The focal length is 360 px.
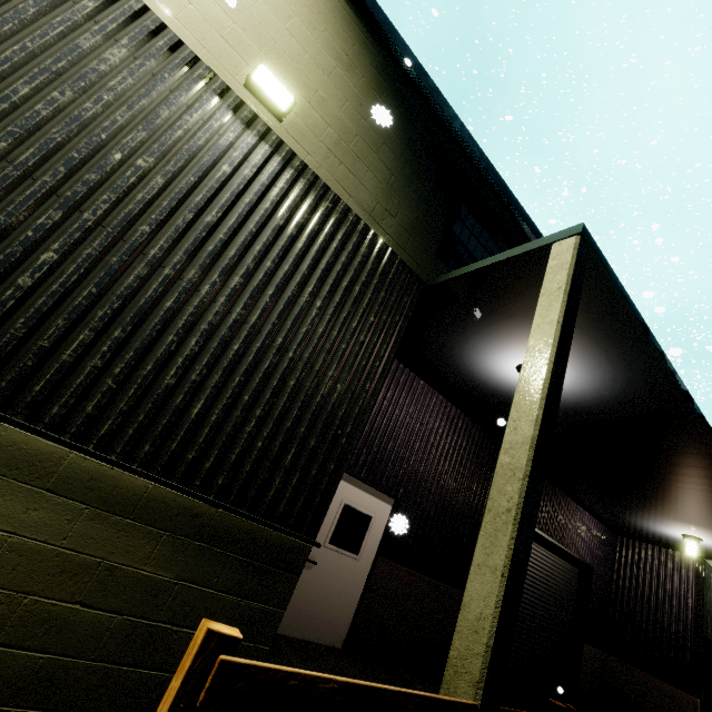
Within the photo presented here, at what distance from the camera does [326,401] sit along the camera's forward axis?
3826 millimetres

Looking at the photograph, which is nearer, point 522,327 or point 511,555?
point 511,555

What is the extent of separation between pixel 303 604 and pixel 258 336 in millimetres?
4630

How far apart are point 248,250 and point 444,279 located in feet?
7.96

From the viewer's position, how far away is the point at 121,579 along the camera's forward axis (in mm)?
2664

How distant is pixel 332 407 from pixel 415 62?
500 cm

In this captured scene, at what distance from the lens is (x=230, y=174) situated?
11.4 ft

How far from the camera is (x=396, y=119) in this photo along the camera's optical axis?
4.92 metres

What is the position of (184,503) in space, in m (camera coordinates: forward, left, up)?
(2.95, 1.42, -1.22)

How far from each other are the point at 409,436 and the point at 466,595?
4.89 meters

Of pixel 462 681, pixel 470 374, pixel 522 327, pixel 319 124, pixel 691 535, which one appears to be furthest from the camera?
pixel 691 535

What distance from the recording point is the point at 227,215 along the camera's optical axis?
342 centimetres

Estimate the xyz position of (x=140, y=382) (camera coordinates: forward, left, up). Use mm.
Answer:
(2865, 1733, -210)

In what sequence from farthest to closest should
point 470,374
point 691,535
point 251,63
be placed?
point 691,535 → point 470,374 → point 251,63

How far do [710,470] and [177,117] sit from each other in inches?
352

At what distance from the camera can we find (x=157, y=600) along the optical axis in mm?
2777

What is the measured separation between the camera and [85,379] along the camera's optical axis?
8.73ft

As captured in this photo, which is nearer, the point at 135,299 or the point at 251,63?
the point at 135,299

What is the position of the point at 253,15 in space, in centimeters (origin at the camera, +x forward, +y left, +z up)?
(380, 110, 364)

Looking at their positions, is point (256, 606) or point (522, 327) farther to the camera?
point (522, 327)

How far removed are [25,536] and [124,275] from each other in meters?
1.96

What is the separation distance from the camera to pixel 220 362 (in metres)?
3.24

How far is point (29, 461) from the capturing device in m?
2.44
